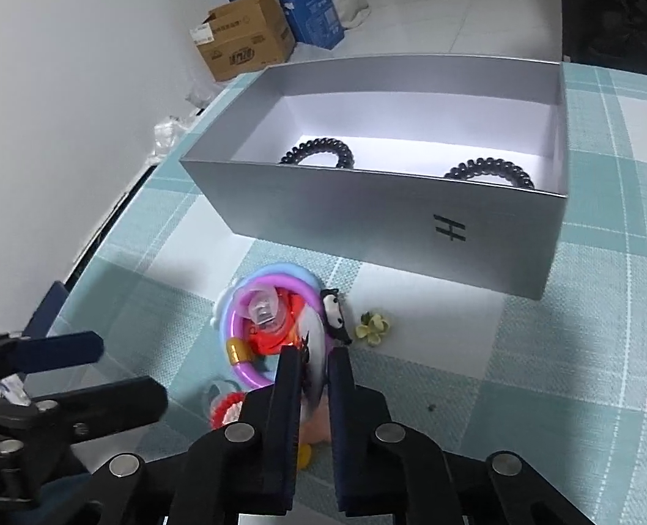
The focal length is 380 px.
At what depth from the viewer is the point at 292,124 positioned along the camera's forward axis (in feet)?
0.83

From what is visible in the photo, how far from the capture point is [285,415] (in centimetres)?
8.4

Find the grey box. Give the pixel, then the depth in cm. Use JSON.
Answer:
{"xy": [385, 209], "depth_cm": 14.3}

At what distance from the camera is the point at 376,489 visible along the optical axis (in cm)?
6.4

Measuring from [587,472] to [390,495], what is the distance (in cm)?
9.6

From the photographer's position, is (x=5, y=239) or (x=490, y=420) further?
(x=5, y=239)

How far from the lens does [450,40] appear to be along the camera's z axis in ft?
3.59

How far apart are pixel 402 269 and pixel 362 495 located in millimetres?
123

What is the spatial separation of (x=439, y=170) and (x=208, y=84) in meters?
1.15

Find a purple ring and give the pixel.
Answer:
(237, 324)

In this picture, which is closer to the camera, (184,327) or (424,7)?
(184,327)

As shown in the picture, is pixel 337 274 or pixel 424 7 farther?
pixel 424 7

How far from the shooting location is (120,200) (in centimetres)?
101.2

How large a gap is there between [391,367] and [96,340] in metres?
0.16

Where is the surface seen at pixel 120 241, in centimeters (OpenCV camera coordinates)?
(-16.2, -1.7, 26.9)

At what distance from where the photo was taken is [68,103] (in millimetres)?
784

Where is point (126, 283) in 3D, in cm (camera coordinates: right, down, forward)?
(-13.7, 1.5, 23.8)

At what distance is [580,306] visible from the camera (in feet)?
0.44

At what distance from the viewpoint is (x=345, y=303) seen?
177 mm
